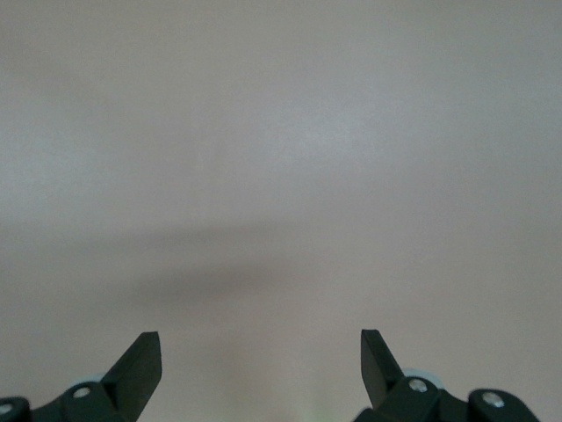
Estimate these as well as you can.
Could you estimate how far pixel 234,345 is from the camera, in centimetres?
67.4 cm.
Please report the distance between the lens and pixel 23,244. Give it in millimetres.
648 mm.
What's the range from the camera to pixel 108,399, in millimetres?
108 mm.
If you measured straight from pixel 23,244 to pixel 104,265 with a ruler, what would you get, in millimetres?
159 mm.
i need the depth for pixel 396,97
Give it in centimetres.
61.8 cm.
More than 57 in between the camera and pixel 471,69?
No.
